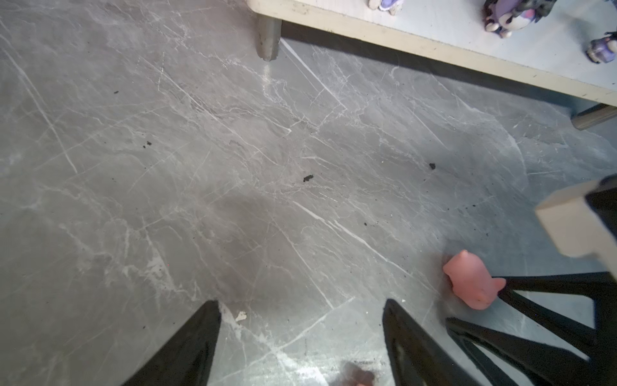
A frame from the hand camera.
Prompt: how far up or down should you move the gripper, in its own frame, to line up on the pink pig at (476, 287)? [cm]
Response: 6.6cm down

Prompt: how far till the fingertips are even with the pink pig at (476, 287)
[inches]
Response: approx. 2.6in

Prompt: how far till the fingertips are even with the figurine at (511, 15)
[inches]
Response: approx. 6.9in

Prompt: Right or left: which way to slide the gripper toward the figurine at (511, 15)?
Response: right

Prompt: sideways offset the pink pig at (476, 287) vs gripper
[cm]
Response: 15.3cm to the right

